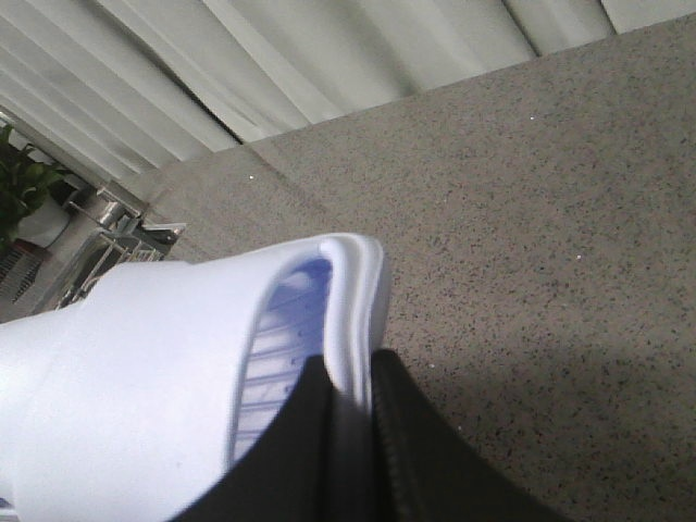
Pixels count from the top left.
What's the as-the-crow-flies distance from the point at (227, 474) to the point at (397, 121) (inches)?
About 23.3 inches.
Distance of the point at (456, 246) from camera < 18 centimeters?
no
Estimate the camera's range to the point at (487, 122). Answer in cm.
50.6 centimeters or so.
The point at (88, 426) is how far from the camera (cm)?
Somewhere near 14.3 centimeters.
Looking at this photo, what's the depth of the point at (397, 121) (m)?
That's 0.632 meters.
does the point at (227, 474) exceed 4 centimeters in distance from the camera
yes
